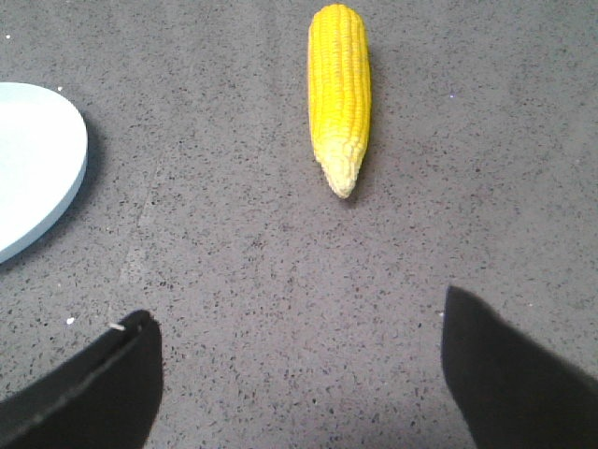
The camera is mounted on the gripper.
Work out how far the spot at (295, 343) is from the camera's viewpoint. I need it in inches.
10.4 inches.
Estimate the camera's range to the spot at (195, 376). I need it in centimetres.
25.6 centimetres.
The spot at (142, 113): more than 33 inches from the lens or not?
No.
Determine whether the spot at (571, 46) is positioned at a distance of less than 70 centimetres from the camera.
Yes.
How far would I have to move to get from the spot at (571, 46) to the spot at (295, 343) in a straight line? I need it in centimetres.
36.8 centimetres.
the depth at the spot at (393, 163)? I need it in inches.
13.5 inches.
